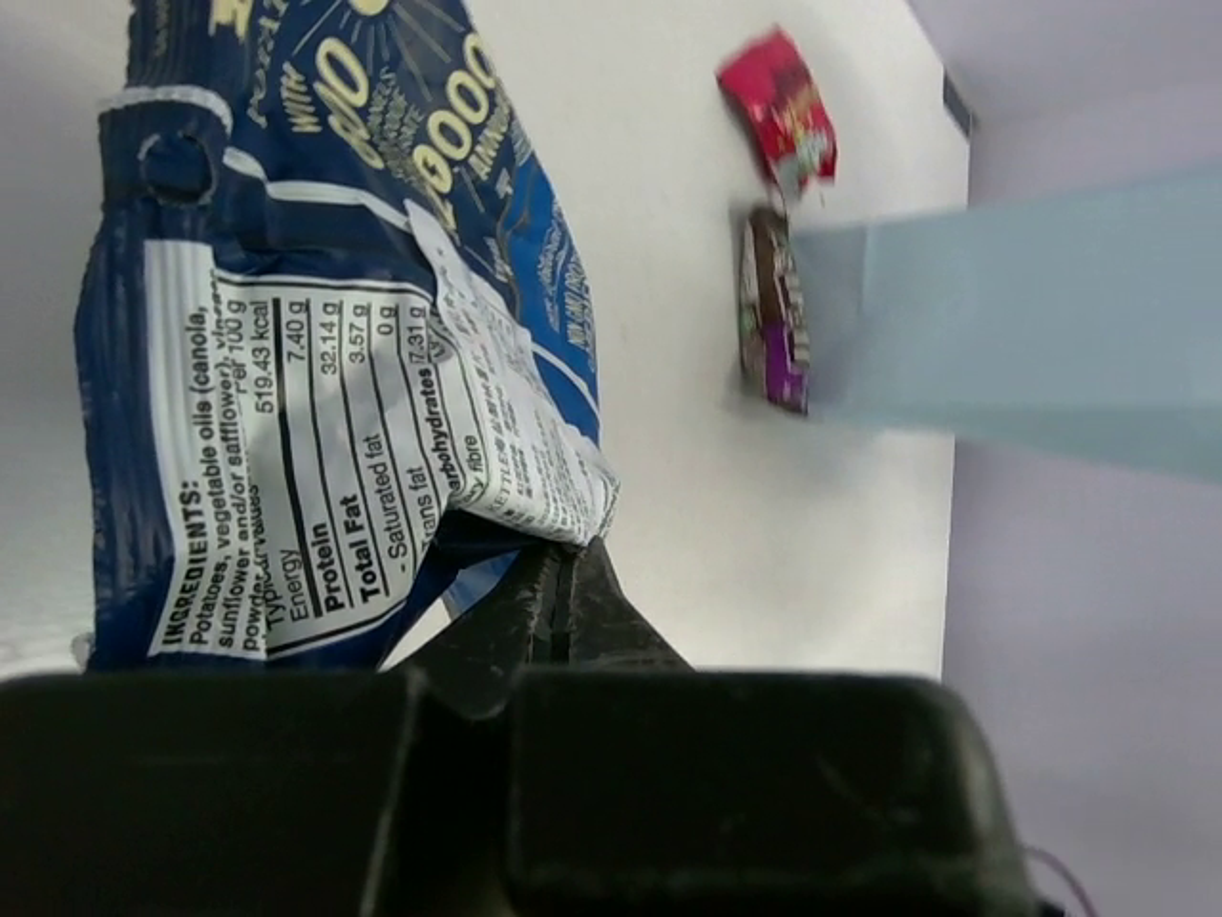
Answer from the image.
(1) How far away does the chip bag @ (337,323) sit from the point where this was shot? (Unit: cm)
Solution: 10.6 cm.
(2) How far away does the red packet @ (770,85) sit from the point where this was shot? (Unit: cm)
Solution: 42.4 cm.
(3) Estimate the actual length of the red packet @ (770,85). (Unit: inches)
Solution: 3.3 in.
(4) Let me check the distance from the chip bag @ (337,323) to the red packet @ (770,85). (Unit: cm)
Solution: 39.7 cm.
